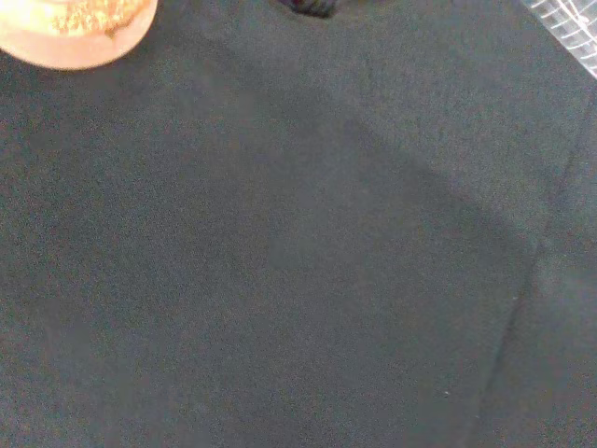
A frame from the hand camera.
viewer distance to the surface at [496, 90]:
31.7 cm
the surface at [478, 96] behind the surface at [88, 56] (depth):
8.1 cm
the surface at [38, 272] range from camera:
22.1 cm
